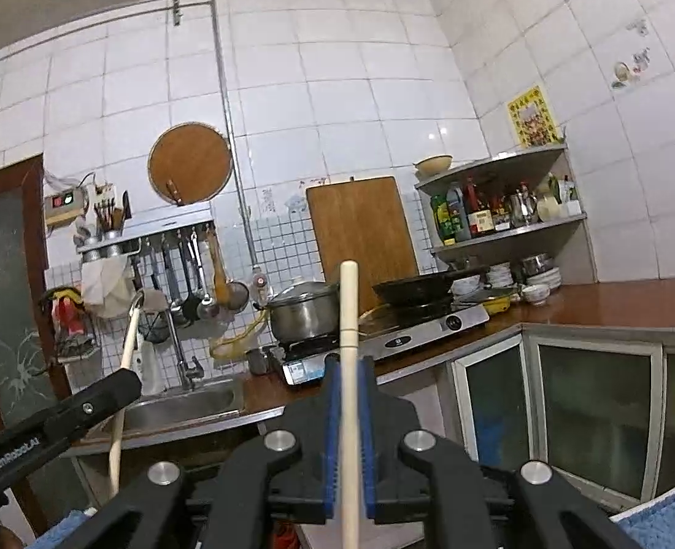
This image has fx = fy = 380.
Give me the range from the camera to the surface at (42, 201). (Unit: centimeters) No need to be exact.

Approximately 126 centimeters

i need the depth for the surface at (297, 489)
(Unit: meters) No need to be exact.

Approximately 0.07 meters

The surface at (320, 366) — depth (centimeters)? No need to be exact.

Approximately 106 centimeters

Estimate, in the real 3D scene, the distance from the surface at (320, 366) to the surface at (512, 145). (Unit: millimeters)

Approximately 1491 millimeters

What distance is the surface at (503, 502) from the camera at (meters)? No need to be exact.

Approximately 0.06 meters

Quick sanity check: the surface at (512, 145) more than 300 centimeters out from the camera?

Nope

